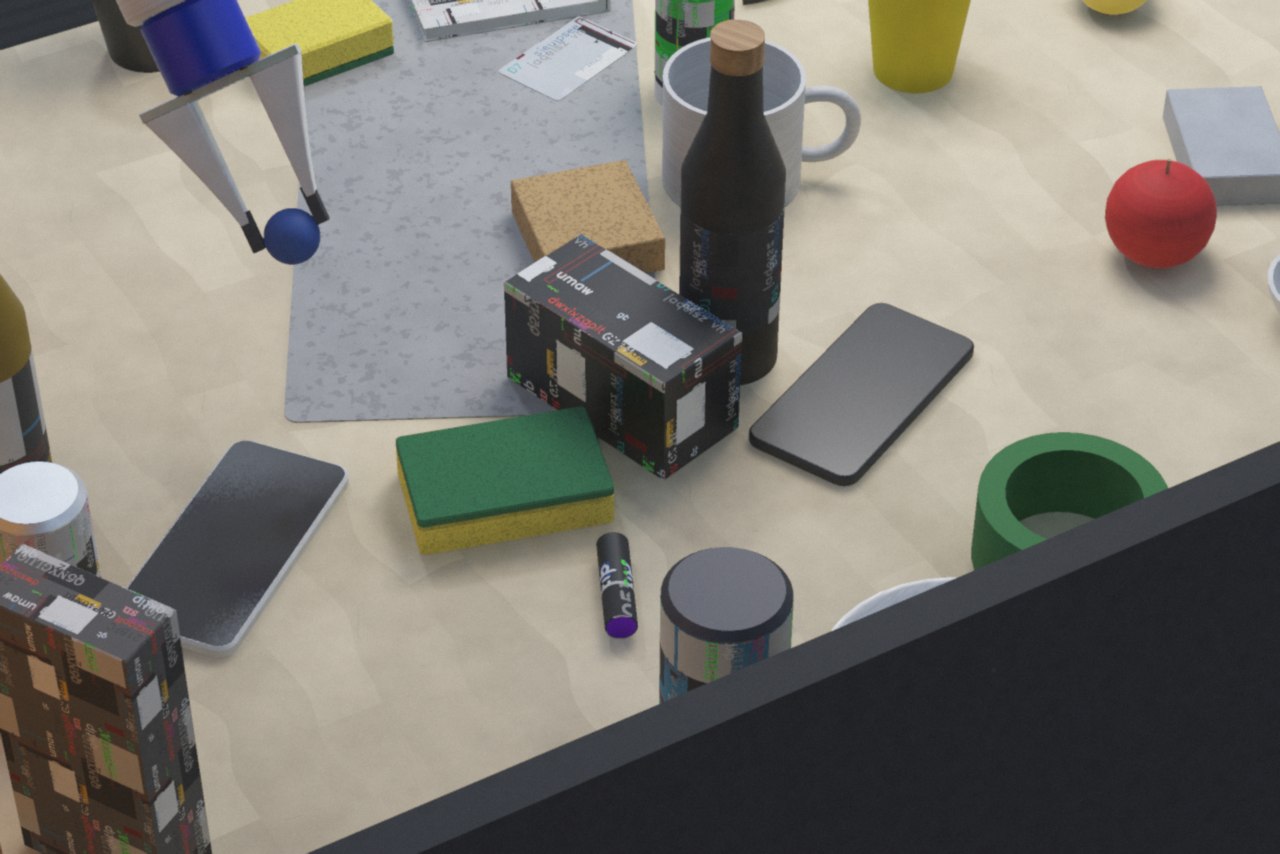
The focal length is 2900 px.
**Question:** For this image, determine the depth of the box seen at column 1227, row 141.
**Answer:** 1.87 m.

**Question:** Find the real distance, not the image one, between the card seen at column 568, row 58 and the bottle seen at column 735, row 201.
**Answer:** Roughly 0.38 m.

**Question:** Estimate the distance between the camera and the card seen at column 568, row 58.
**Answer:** 1.97 m, roughly.

